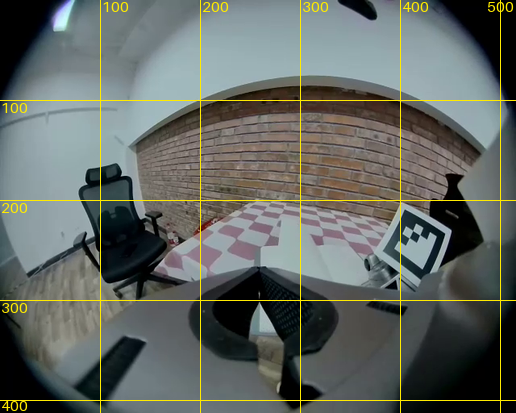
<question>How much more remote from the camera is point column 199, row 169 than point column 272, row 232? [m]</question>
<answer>around 0.548 m</answer>
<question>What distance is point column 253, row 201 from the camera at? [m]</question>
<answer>around 0.764 m</answer>
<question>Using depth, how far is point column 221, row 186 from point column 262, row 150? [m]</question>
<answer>around 0.415 m</answer>
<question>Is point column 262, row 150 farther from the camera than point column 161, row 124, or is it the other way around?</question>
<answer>point column 161, row 124</answer>
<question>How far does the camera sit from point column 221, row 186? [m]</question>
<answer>around 0.916 m</answer>
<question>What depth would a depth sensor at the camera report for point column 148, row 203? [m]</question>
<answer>around 1.668 m</answer>
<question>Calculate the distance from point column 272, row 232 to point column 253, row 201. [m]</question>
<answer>around 0.377 m</answer>
